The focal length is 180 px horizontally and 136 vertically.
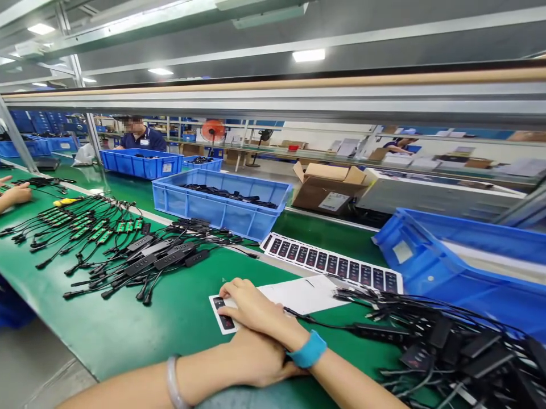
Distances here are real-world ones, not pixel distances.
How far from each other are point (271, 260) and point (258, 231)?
0.392ft

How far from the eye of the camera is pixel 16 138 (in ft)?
1.794

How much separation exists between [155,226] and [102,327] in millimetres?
369

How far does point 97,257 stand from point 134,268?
13.5 cm

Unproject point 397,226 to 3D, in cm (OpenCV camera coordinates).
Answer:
(36.4, 9.4, 77.5)

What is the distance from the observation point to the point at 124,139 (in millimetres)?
1488

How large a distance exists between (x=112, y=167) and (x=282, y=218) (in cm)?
121.0

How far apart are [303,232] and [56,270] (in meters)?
0.973

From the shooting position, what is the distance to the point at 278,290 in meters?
0.440

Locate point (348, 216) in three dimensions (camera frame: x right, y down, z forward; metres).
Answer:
(0.324, 0.077, 1.052)

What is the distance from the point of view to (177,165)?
1158 mm

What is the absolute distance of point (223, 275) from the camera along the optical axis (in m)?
0.432

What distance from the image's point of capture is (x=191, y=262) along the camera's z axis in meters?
0.423

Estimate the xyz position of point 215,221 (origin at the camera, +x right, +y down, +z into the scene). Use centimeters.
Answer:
(-19.5, 8.0, 61.8)

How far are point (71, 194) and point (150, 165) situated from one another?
1.559 ft

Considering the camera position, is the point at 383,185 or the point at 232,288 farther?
the point at 383,185

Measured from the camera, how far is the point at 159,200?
0.614 m

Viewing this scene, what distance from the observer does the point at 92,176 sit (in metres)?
1.154

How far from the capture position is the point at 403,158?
15.655ft
